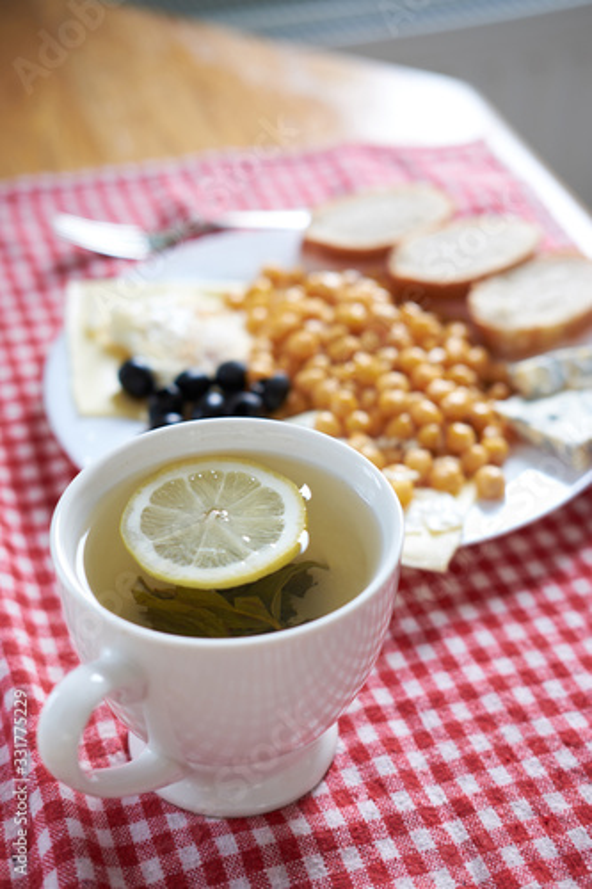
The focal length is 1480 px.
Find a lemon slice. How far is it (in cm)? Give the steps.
Position in the image: (214, 523)
Edge pixels: (121, 528), (304, 516)
Apparent span = √((304 - 121)² + (528 - 516)²) = 183 px
Physical span ≈ 5.0 cm
Depth = focal length · physical span / apparent span = 1480 · 5.0 / 183 = 40.4 cm
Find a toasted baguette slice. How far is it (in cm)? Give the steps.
Position in the image: (459, 255)
Edge pixels: (392, 276), (537, 230)
Apparent span = √((537 - 392)² + (276 - 230)²) = 152 px
Physical span ≈ 7.0 cm
Depth = focal length · physical span / apparent span = 1480 · 7.0 / 152 = 68.2 cm
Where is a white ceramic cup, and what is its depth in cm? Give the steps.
Position in the image: (216, 685)
Edge pixels: (159, 792), (308, 429)
Apparent span = √((308 - 159)² + (792 - 429)²) = 392 px
Physical span ≈ 10.2 cm
Depth = focal length · physical span / apparent span = 1480 · 10.2 / 392 = 38.5 cm
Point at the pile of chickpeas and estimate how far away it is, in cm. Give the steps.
Position in the image: (381, 376)
Edge pixels: (253, 283), (502, 475)
Apparent span = √((502 - 253)² + (475 - 283)²) = 314 px
Physical span ≈ 12.4 cm
Depth = focal length · physical span / apparent span = 1480 · 12.4 / 314 = 58.4 cm
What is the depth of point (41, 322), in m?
0.657
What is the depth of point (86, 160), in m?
0.797
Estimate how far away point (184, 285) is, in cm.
65.6
